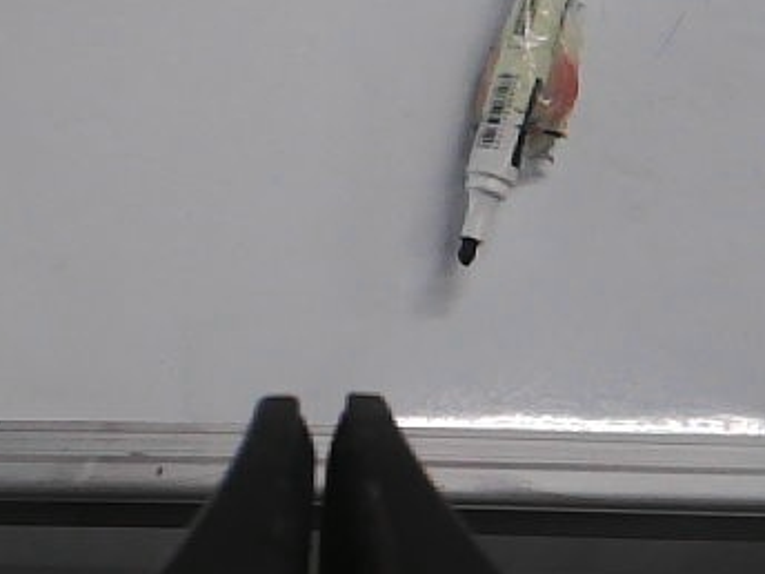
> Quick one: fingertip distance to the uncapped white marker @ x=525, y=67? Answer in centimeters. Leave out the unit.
22.0
